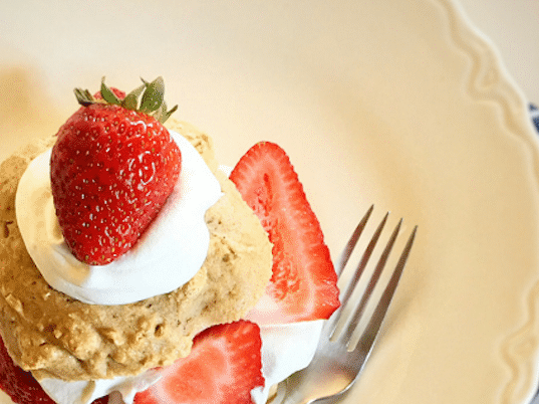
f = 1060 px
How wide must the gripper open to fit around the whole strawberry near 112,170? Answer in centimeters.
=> Probably around 3.2cm.
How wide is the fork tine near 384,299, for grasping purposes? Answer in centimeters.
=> My estimate is 0.3cm.
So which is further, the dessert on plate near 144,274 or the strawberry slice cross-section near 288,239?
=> The strawberry slice cross-section is the farther one.
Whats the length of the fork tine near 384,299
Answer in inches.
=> I'd guess 1.7in.
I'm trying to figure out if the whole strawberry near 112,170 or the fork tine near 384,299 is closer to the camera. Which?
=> The whole strawberry is closest.
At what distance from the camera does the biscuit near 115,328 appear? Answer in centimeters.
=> Maybe 29.0cm.
